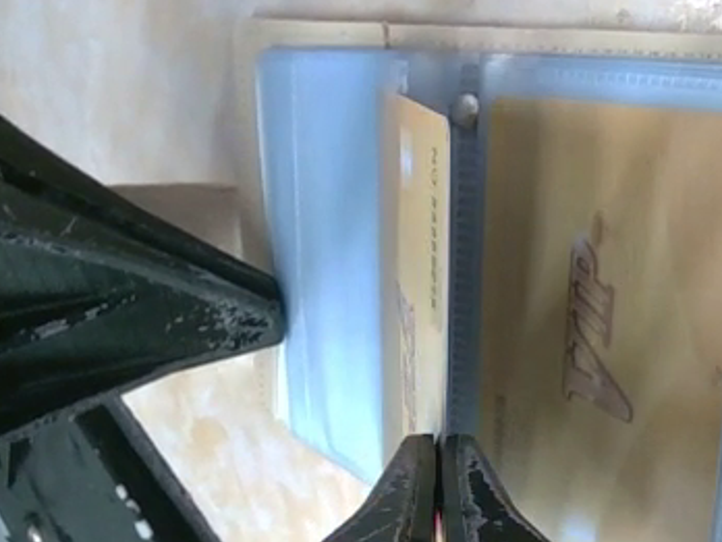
When pixel (185, 148) and pixel (59, 190) are compared by distance to the camera, the closer is pixel (59, 190).
Looking through the camera, pixel (635, 308) is about 13.9 cm away.
The actual distance between pixel (185, 148) and pixel (59, 190) is close to 6.2 cm.
The direct distance between pixel (658, 235) and pixel (384, 38) works out to 8.1 cm.
Between pixel (314, 374) and pixel (440, 503), the nearer to the camera turns out to be pixel (440, 503).
The picture puts pixel (658, 235) at a depth of 13.3 cm.
The picture puts pixel (384, 38) at a depth of 18.9 cm.
In the real scene, pixel (314, 374) and pixel (440, 503) are separated by 10.5 cm, point to point.
